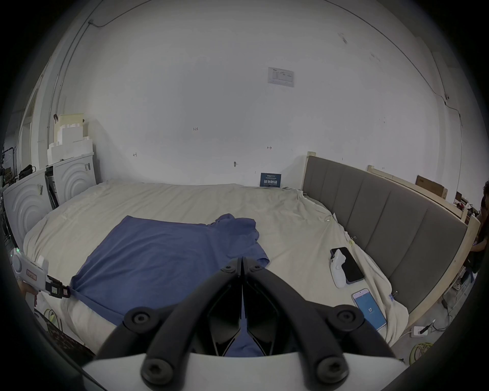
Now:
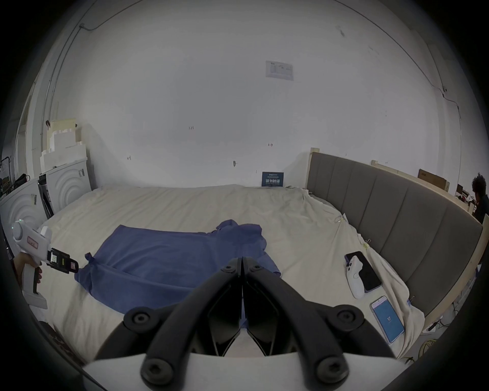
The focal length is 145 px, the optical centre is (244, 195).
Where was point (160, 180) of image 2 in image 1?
[163, 177]
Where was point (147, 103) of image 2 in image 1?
[154, 103]
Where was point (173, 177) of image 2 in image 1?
[177, 174]
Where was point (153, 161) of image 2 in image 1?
[158, 159]
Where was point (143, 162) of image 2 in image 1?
[148, 159]
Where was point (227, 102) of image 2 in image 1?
[230, 106]
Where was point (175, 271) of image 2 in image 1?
[177, 255]
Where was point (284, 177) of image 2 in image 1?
[281, 178]
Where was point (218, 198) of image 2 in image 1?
[218, 195]
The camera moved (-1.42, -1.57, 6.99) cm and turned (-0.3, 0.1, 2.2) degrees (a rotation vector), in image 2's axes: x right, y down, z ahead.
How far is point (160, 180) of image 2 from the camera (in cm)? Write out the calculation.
In image 1: (163, 177)
Lens distortion: too large to triangulate
Depth ≈ 110.4 cm
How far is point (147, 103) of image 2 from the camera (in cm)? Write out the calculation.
In image 1: (154, 103)
Lens distortion: too large to triangulate
Depth ≈ 86.3 cm
